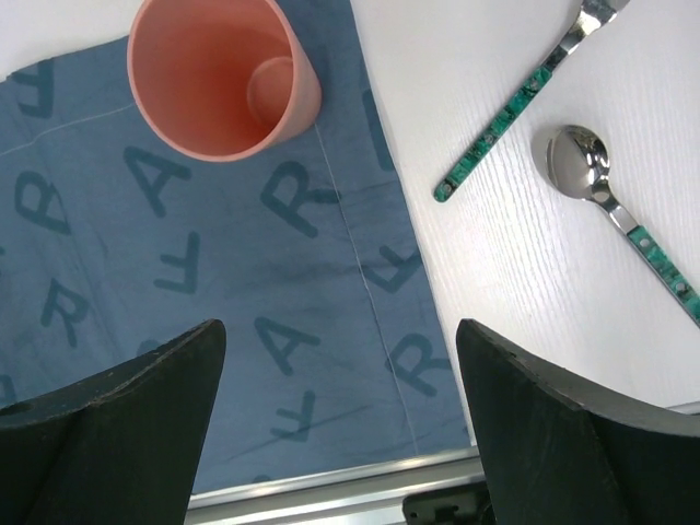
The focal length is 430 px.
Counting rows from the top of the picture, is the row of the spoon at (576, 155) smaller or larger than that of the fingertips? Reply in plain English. The row number is smaller for the spoon at (576, 155).
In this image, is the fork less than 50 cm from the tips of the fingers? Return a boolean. True
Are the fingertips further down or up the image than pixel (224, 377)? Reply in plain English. The fingertips are further up in the image.
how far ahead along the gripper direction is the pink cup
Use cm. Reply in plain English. Still 20.1 cm.
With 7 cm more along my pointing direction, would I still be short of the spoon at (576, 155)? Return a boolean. True
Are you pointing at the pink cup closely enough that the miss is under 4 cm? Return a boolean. False
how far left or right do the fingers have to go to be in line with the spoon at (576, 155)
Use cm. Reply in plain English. 15.9 cm to the right, roughly.
